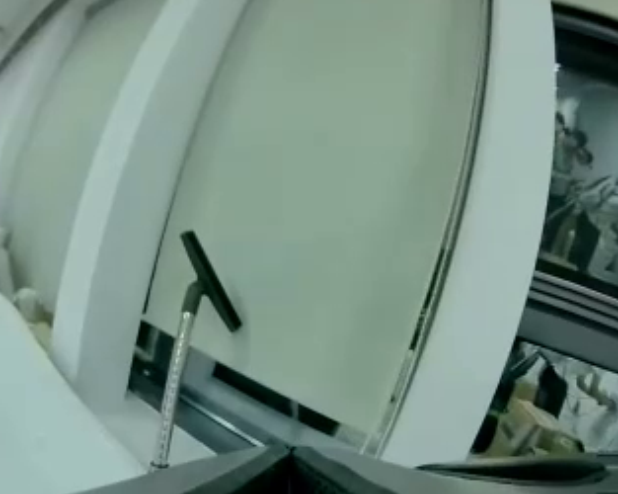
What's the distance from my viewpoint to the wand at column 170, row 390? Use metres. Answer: 0.524 m
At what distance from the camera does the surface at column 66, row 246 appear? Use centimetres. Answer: 107.4 cm
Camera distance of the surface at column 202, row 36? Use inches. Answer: 33.6 in
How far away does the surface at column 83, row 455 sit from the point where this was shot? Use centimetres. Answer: 46.0 cm
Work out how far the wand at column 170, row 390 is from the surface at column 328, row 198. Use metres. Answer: 0.541 m
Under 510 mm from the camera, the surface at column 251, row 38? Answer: Nope
